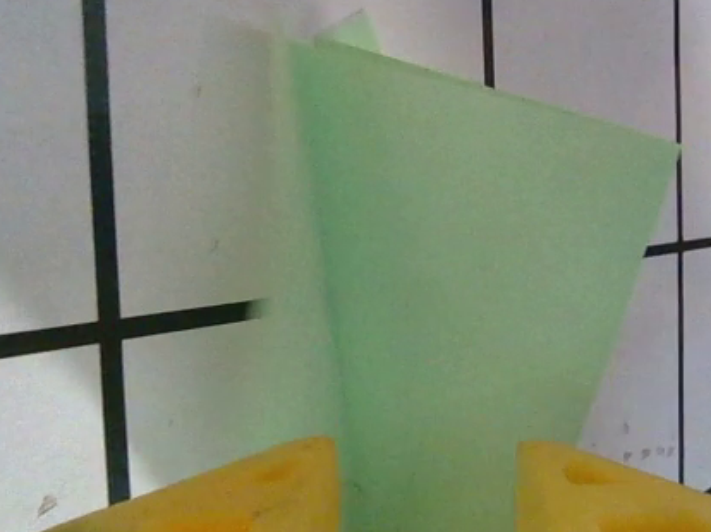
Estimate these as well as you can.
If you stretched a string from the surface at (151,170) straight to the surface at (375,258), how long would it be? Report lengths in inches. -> Estimated: 1.9 in.
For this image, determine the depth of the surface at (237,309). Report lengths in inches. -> Around 5.5 in.
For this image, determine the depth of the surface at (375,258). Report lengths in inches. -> Looks like 5.7 in.
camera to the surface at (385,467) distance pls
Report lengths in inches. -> Roughly 5.9 in.
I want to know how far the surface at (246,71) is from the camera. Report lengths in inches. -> Maybe 5.4 in.
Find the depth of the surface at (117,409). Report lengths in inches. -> Around 5.0 in.
